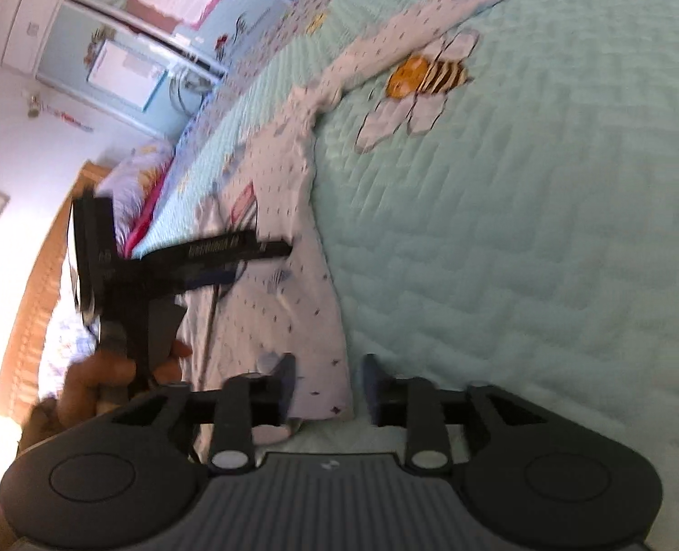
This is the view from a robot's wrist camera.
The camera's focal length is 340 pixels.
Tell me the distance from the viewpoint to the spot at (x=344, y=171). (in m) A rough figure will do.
Looks like 0.23m.
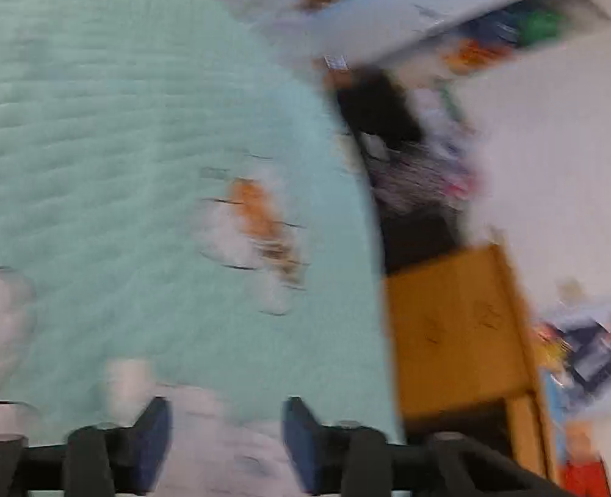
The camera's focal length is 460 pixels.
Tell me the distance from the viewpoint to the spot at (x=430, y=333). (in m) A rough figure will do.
Looks like 1.20m.
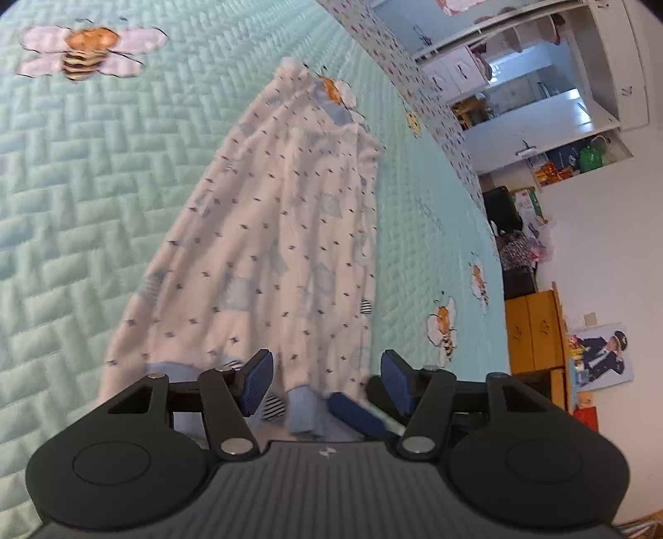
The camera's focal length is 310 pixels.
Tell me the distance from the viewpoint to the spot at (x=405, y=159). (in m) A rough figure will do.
Looks like 0.55m.
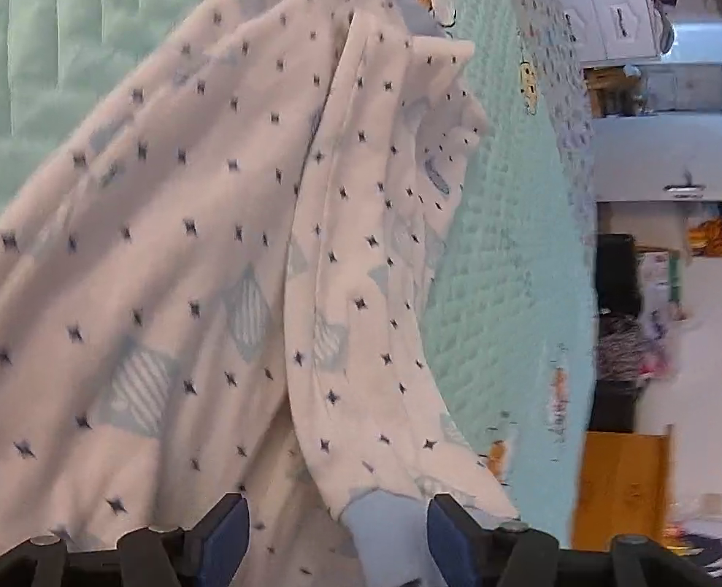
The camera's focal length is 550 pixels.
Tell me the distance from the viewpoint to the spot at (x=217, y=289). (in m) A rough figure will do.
Looks like 0.16m.
